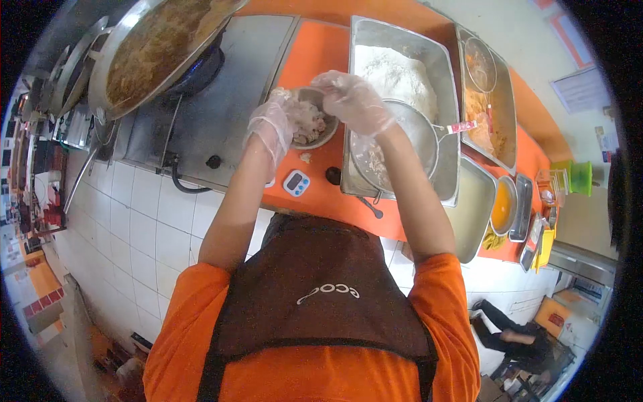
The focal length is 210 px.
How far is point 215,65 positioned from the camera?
549mm

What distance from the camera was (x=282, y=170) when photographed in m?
0.563

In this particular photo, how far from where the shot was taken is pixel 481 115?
548mm

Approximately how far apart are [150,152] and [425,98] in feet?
3.036

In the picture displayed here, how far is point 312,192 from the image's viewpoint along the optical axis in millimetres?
573

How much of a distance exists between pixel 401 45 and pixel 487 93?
1.429ft

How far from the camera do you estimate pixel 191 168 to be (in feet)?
1.850

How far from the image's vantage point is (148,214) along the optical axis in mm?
1443

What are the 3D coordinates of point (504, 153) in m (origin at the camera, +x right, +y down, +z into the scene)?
(0.787, -0.188, 0.533)

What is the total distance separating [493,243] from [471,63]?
814mm

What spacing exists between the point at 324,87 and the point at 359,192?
0.233 metres

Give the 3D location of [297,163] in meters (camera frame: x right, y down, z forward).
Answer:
(-0.035, -0.101, 0.565)

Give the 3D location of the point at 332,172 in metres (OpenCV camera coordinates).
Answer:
(0.061, -0.073, 0.549)

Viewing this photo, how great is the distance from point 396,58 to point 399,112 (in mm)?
295

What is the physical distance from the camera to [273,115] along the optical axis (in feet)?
1.079

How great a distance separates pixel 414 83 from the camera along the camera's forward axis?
51.7cm

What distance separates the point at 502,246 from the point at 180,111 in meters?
1.458

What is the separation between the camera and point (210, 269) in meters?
0.300
